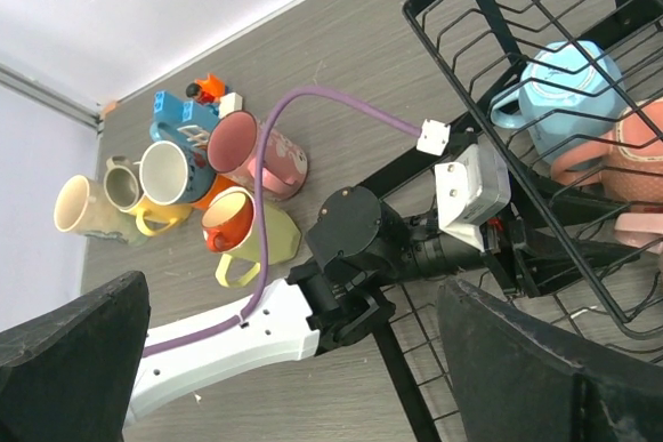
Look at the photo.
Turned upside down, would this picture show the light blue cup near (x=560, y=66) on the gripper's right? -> No.
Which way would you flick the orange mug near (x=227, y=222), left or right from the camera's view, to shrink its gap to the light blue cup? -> Right.
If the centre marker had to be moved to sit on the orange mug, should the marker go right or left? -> Left.
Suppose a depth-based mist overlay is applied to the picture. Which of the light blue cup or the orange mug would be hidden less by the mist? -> The light blue cup.
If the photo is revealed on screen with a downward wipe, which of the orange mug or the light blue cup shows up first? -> The light blue cup.
